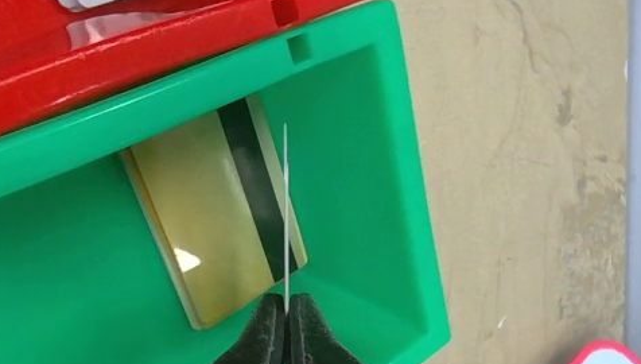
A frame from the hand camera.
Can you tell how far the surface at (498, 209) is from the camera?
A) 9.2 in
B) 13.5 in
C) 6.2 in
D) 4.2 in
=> B)
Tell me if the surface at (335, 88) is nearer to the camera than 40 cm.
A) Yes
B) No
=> A)
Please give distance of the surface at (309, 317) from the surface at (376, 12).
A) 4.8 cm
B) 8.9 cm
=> B)
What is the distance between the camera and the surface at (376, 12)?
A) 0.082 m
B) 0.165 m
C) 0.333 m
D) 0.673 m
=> B)
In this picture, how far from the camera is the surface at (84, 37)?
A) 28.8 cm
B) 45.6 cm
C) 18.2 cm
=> C)
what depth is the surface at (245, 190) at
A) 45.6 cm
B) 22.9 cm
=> B)
